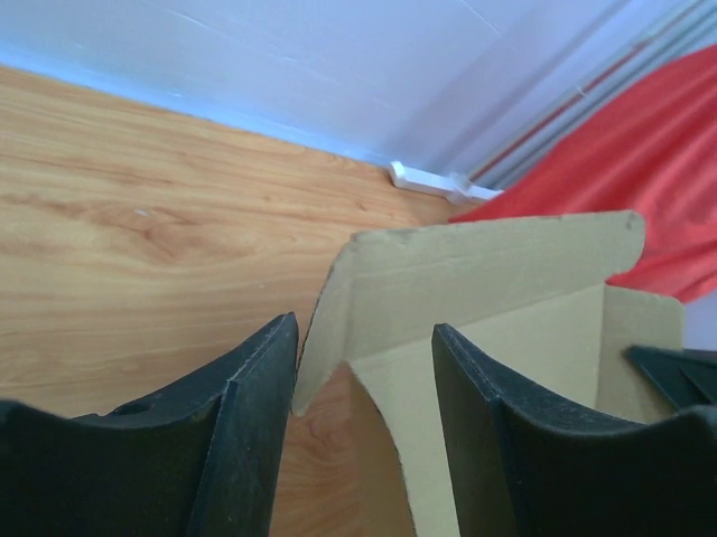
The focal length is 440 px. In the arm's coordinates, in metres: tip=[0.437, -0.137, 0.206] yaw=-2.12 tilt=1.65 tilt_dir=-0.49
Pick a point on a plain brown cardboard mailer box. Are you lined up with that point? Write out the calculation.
Plain brown cardboard mailer box: pixel (517, 282)
Spot straight below the gripper: (318, 362)
Offset right in the picture ~ 0.108 m
Offset up in the picture ~ 0.085 m
Picture right, in the arm's axes = (cos(yaw), sin(yaw)) = (cos(-2.12), sin(-2.12)) = (-0.522, -0.853)
Picture up, in the arm's axes = (-sin(yaw), cos(yaw)) = (0.853, -0.522)
Move = offset right * picture right + offset up * picture up = 0.108 * (-0.522, -0.853) + 0.085 * (0.853, -0.522) = (0.016, -0.136) m
Goal = tip + move = (0.437, -0.137) + (0.016, -0.136) = (0.453, -0.273) m
Length of the move = sqrt(0.016**2 + (-0.136)**2) = 0.137 m
Lined up (within 0.02 m)? 0.137 >= 0.02, so no
